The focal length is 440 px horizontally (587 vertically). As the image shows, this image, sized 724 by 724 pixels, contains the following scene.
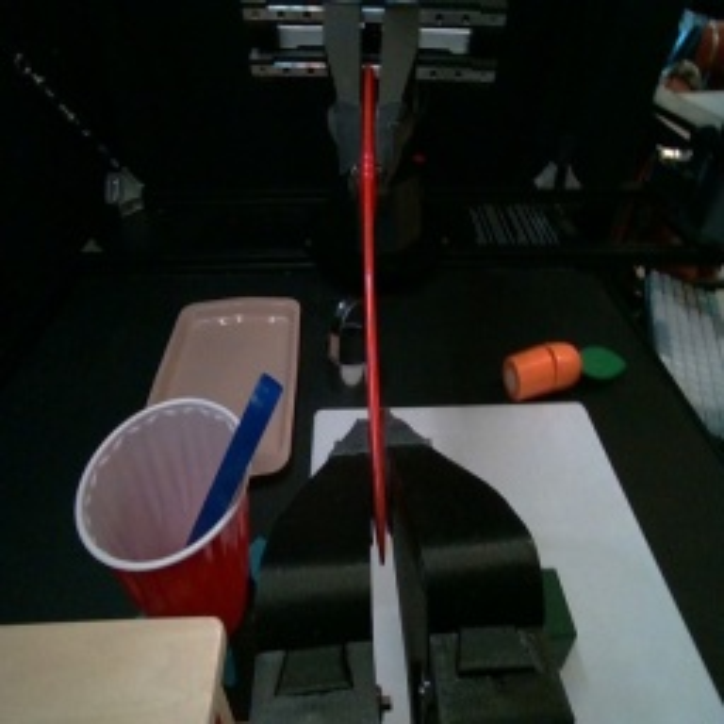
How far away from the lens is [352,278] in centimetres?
59.1

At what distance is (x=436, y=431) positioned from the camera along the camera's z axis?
41.8cm

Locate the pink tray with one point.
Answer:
(227, 354)

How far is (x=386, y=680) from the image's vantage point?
0.286 metres
